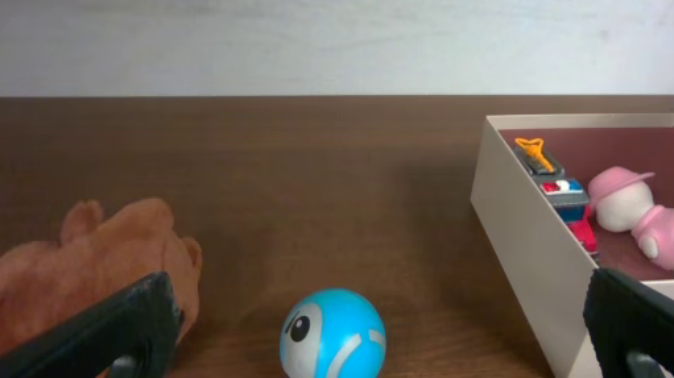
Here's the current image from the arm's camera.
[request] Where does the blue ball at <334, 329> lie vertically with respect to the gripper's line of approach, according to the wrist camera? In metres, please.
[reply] 0.111 m down.
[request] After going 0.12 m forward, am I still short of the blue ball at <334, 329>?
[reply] No.
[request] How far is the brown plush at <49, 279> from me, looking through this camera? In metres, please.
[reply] 0.222 m.
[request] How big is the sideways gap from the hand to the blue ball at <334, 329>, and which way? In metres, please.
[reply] 0.026 m to the left.
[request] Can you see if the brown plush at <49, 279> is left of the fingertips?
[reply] Yes.
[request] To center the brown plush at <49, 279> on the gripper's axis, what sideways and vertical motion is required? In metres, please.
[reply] 0.176 m to the left, 0.091 m down.
